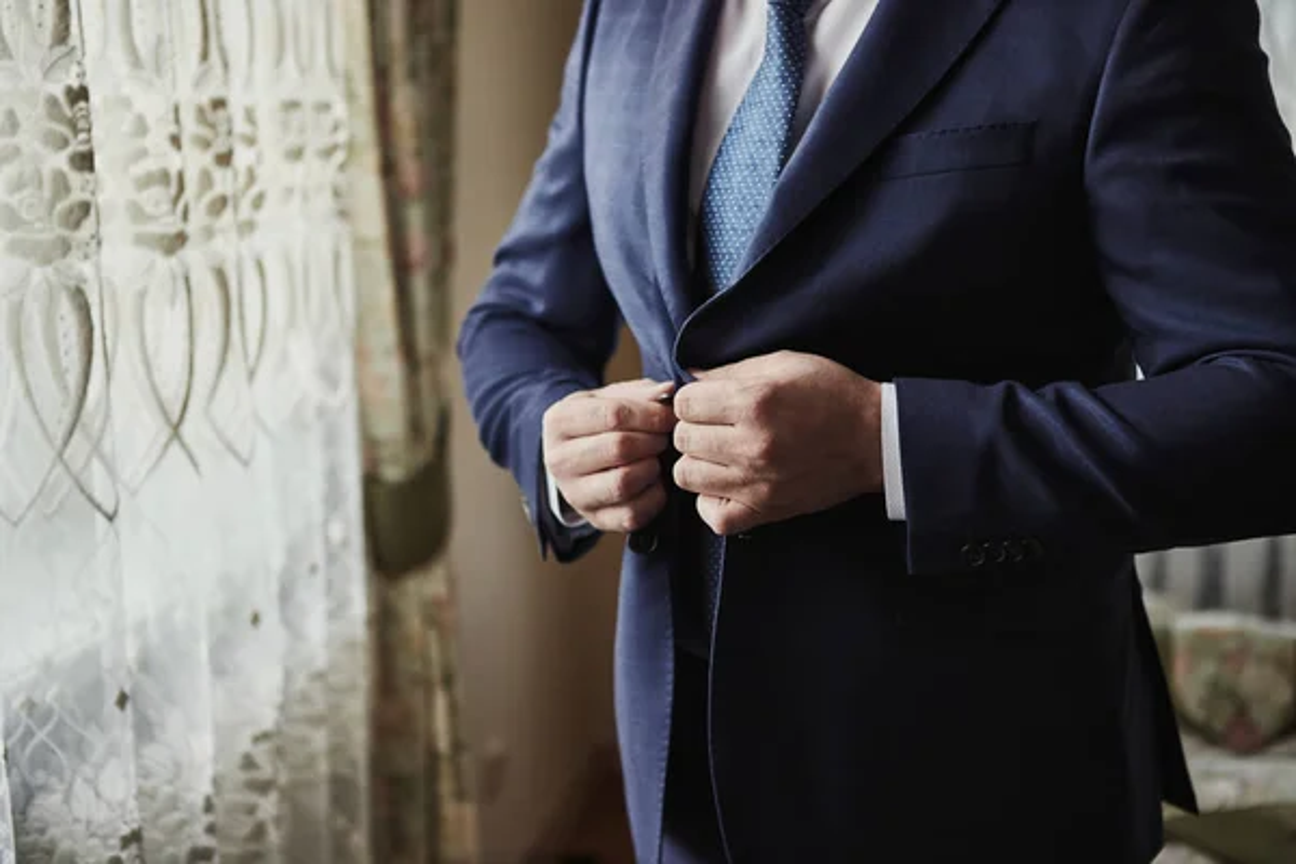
How far is point (646, 37) from the jacket chest pocket at pixel (955, 150)?
approximately 266 mm
In this picture, how far from the camera is the jacket chest pocket?
approximately 1177 mm
Which has the larger distance to the camera, point (646, 37) or point (1150, 497)?
point (646, 37)
Looking at this photo, what's the depth of point (1035, 221)?
approximately 1179 mm
What's the distance from my viewpoint to point (932, 147)?
approximately 1183 mm
how far is point (1035, 221) from point (932, 147) in real life
approximately 72 mm
